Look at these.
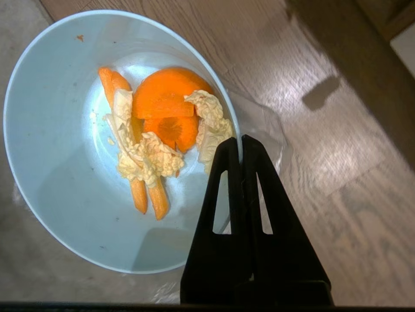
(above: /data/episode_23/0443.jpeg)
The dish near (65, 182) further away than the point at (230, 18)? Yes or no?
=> no
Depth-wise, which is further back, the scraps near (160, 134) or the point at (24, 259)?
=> the point at (24, 259)
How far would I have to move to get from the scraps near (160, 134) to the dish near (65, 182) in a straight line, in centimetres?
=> 6.1 centimetres
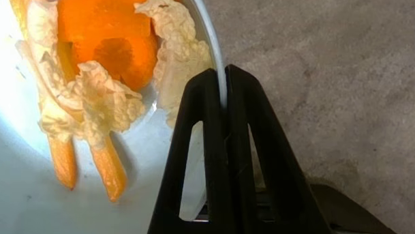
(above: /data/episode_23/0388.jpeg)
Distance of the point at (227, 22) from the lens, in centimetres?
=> 72.8 centimetres
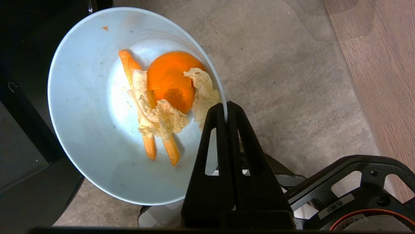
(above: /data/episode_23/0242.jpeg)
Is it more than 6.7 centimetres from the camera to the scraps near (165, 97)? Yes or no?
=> yes
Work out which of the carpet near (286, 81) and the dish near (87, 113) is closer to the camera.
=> the dish
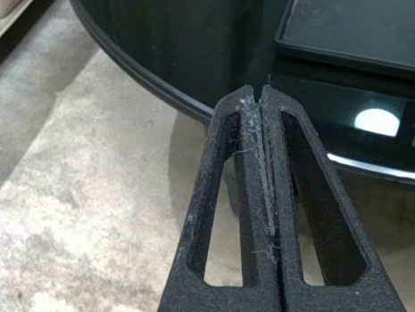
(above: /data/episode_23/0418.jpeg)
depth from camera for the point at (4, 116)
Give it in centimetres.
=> 114.8 centimetres
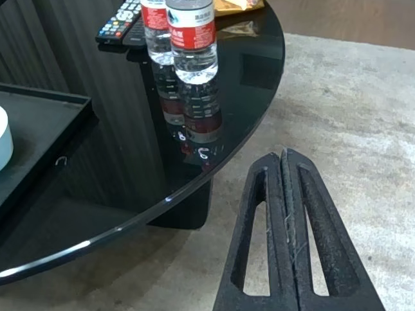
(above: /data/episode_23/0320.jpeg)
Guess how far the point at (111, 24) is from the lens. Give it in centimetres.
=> 75.9 centimetres
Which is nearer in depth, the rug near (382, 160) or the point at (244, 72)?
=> the point at (244, 72)
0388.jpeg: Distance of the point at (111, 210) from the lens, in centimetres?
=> 16.0 centimetres
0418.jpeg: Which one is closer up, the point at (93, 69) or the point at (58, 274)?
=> the point at (58, 274)
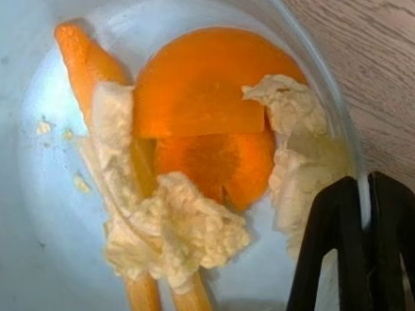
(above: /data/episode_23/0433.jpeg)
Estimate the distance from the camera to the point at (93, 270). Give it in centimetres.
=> 17.9 centimetres
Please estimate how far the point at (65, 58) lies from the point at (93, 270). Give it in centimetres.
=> 5.8 centimetres
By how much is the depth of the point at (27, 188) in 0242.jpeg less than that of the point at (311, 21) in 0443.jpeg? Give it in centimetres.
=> 17.2 centimetres
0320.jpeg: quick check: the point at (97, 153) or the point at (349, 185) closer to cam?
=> the point at (97, 153)
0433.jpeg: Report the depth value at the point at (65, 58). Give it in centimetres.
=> 16.5 centimetres
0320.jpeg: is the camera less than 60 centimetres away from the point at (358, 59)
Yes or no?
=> no
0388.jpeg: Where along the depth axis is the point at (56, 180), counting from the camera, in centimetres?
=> 16.6 centimetres
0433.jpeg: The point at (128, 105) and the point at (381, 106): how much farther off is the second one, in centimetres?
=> 48.0 centimetres
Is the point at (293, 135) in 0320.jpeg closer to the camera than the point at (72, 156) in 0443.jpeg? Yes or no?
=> no
